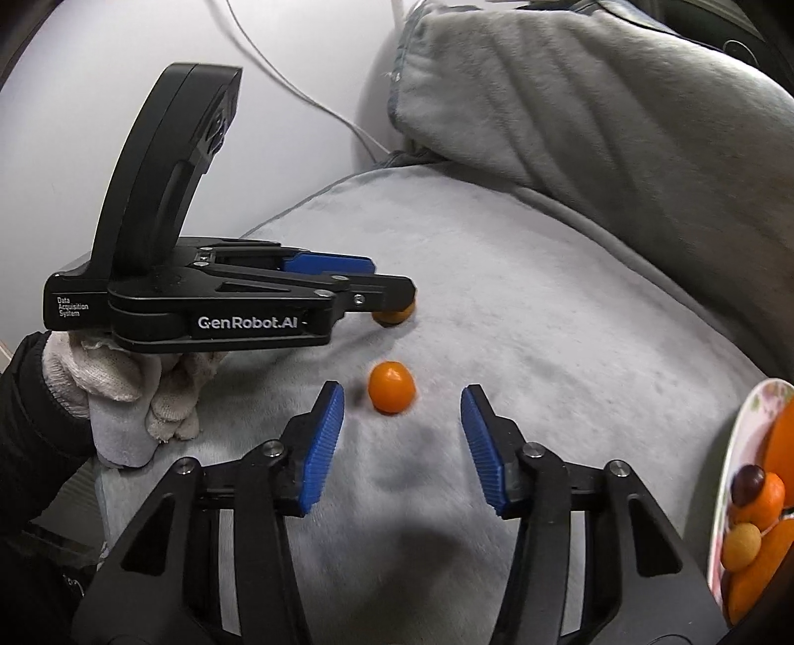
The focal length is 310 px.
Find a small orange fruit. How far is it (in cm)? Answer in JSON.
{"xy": [391, 386], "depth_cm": 14.0}
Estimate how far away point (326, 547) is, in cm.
10.4
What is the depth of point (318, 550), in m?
0.102
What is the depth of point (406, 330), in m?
0.184
